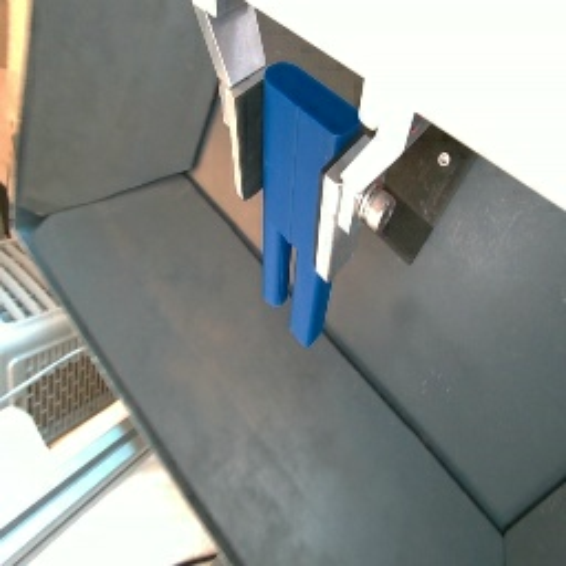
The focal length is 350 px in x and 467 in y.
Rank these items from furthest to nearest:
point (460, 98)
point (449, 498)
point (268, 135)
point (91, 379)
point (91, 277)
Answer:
1. point (91, 379)
2. point (91, 277)
3. point (449, 498)
4. point (268, 135)
5. point (460, 98)

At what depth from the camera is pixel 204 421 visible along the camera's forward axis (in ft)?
1.295

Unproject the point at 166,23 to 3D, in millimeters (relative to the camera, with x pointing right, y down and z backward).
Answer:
(-128, -228, -399)

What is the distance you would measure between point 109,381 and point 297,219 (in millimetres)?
369

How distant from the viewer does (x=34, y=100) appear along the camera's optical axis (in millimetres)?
413

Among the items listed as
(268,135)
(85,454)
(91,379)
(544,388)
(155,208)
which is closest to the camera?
(268,135)

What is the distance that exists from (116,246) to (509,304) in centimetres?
46.2

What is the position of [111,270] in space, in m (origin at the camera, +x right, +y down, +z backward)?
(-0.217, -0.012, -0.452)

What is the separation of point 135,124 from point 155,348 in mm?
219

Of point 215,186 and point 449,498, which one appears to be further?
point 215,186

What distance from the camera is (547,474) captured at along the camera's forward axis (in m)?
0.334

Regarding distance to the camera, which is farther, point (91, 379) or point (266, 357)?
point (91, 379)

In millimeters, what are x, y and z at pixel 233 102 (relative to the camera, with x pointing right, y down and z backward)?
(-16, -49, -126)

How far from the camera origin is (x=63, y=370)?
1.004 metres

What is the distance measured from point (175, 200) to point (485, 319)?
393 millimetres

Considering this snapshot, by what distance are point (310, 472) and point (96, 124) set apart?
1.358ft

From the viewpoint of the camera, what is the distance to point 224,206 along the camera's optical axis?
0.475 m

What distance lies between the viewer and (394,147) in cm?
9.0

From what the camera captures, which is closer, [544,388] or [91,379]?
[544,388]

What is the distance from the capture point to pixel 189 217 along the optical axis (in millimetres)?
474

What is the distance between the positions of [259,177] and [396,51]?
0.298ft

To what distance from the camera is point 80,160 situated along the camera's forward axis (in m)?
0.457

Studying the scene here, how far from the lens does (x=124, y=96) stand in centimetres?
43.0
